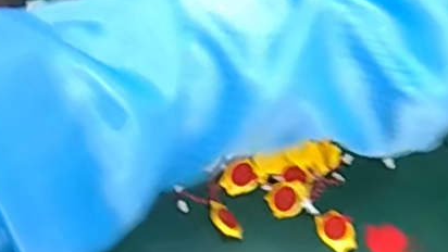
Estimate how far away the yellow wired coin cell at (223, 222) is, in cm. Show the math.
Edge pixels: (209, 201), (241, 239)
Physical size ≈ 3.0 cm
Size in the image = √((241 - 209)² + (239 - 201)²) = 50 px
Focal length ≈ 600 px
Depth = focal length × physical size / size in the image = 600 × 3.0 / 50 = 36.0 cm
